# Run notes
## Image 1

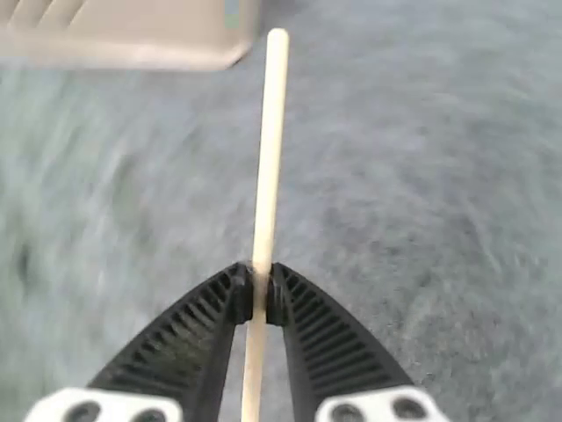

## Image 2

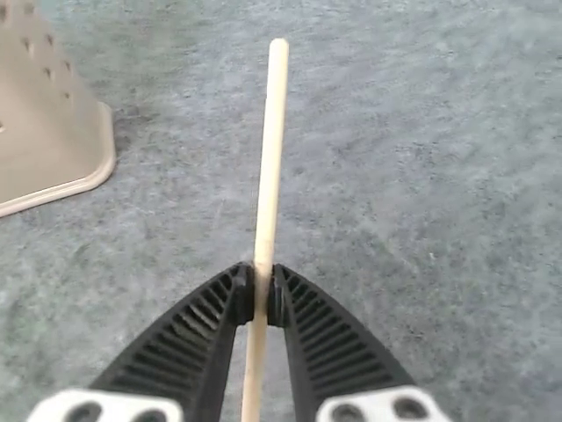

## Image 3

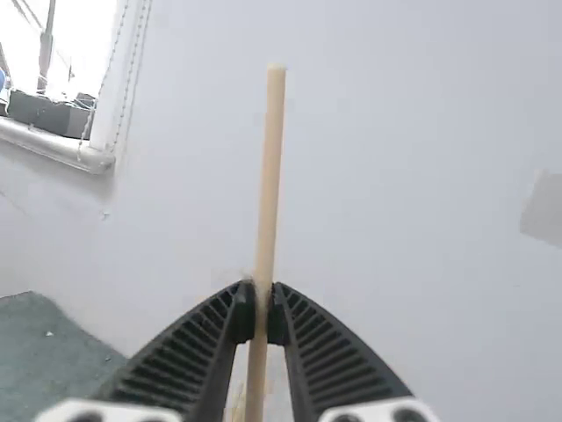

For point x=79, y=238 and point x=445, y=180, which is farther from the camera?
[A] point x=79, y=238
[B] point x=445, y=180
A
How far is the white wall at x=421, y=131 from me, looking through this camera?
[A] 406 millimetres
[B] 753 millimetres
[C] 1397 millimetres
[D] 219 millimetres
A
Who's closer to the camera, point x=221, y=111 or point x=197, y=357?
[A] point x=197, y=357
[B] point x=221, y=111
A
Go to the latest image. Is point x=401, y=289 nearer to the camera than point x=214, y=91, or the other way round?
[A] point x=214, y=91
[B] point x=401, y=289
B
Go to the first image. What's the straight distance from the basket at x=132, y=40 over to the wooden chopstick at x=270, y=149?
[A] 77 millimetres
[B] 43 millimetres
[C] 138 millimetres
C
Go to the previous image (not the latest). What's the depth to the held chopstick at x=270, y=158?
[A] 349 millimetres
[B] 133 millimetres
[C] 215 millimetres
B
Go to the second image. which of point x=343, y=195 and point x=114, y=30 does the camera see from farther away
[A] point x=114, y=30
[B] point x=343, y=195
A
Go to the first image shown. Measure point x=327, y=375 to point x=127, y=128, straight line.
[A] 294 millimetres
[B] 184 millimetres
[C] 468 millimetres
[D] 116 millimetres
B
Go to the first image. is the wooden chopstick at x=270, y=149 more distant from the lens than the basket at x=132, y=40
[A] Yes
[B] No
B
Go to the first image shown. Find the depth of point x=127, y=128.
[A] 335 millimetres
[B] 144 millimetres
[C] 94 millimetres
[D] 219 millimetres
D
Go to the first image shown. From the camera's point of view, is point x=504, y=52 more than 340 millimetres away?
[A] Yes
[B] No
B
